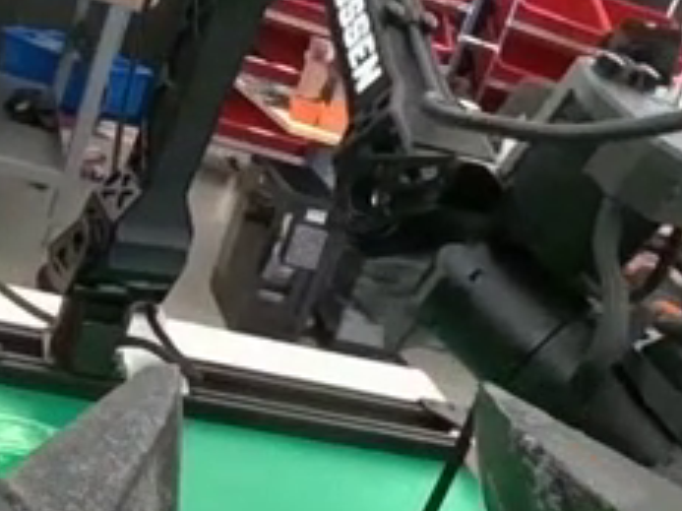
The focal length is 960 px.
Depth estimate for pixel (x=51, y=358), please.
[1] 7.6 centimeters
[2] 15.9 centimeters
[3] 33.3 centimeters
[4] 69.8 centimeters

4

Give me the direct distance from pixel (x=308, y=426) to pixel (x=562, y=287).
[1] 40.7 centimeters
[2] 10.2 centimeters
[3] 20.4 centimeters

1

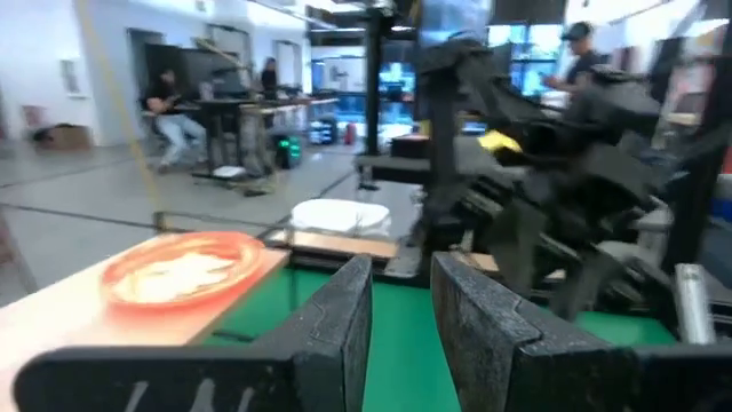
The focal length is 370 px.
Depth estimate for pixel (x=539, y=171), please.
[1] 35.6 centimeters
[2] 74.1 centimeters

1

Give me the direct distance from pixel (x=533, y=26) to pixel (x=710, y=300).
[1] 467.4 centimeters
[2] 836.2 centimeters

1

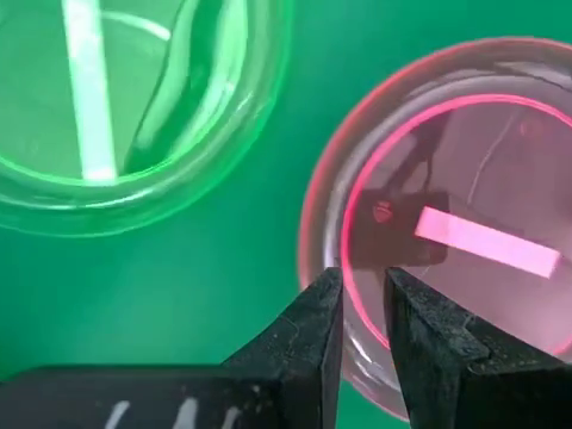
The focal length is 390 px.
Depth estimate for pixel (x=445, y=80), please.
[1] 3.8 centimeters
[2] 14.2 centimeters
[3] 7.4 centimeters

2

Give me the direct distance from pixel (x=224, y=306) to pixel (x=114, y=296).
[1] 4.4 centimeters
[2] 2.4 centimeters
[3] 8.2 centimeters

1

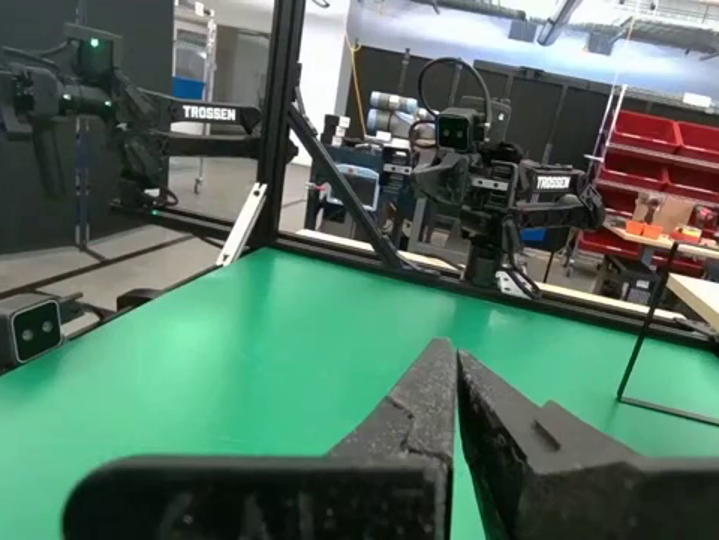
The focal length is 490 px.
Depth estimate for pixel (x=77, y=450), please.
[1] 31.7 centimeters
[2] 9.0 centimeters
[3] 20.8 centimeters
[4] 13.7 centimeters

1

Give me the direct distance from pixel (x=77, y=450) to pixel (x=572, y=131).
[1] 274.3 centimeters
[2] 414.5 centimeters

2

